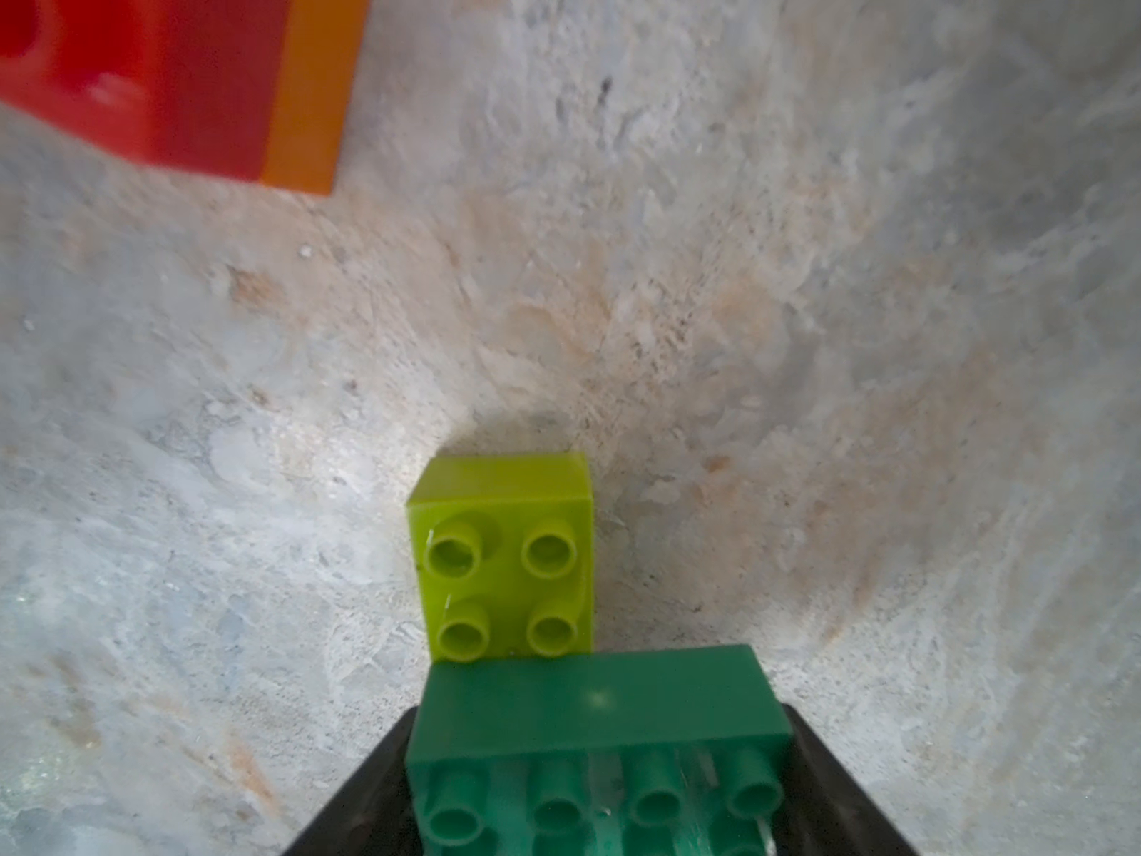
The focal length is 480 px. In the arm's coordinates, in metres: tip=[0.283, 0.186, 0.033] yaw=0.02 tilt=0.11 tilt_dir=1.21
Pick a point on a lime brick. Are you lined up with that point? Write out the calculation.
Lime brick: at (505, 548)
Spot straight below the gripper: (589, 634)
Error right in the image ≈ -0.016 m
Error up in the image ≈ 0.037 m
Image right, in the arm's axes = (cos(yaw), sin(yaw)) = (cos(0.02), sin(0.02)) = (1.000, 0.020)
Image up, in the arm's axes = (-sin(yaw), cos(yaw)) = (-0.020, 1.000)
Move = error right × image right + error up × image up = -0.016 × (1.000, 0.020) + 0.037 × (-0.020, 1.000) = (-0.017, 0.037) m
Goal = tip + move = (0.283, 0.186) + (-0.017, 0.037) = (0.266, 0.223) m
Distance to move = √((-0.017)² + 0.037²) = 0.041 m
Lined up (within 0.02 m)? 0.041 ≥ 0.02, so no
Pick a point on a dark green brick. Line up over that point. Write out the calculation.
Dark green brick: at (597, 712)
Spot straight below the gripper: (589, 634)
Error right in the image ≈ -0.001 m
Error up in the image ≈ 0.015 m, ignoring height (the point only appears below the landing spot because of the viewpoint)
Image right, in the arm's axes = (cos(yaw), sin(yaw)) = (cos(0.02), sin(0.02)) = (1.000, 0.020)
Image up, in the arm's axes = (-sin(yaw), cos(yaw)) = (-0.020, 1.000)
Move = error right × image right + error up × image up = -0.001 × (1.000, 0.020) + 0.015 × (-0.020, 1.000) = (-0.001, 0.015) m
Goal = tip + move = (0.283, 0.186) + (-0.001, 0.015) = (0.282, 0.201) m
Distance to move = √((-0.001)² + 0.015²) = 0.015 m
Lined up before moving (within 0.02 m)? 0.015 < 0.02, so yes
